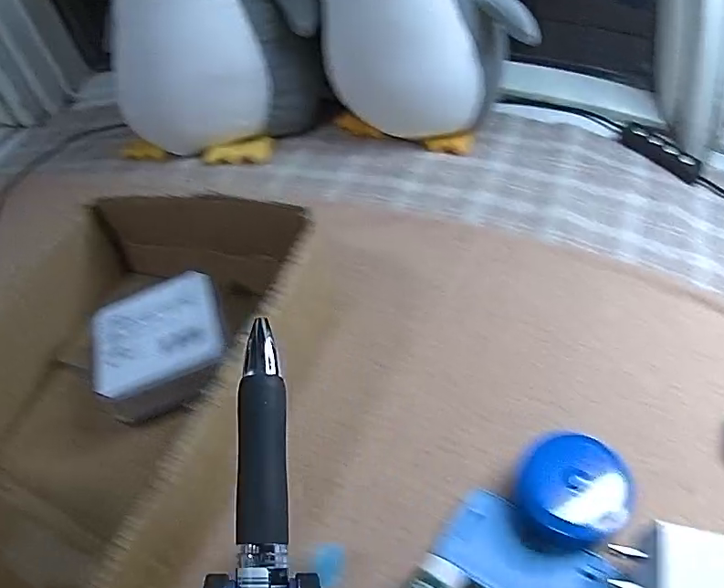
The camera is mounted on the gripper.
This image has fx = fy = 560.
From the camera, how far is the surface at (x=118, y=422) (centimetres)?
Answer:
roughly 26.7 centimetres
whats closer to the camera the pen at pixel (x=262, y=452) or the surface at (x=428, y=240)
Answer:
the pen at pixel (x=262, y=452)
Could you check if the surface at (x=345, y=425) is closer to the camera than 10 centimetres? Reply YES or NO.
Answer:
NO
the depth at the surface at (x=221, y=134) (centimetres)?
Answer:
roughly 42.9 centimetres
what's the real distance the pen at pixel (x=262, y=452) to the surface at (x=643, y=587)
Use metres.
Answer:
roughly 0.148 metres
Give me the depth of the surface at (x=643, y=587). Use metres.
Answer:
roughly 0.164 metres
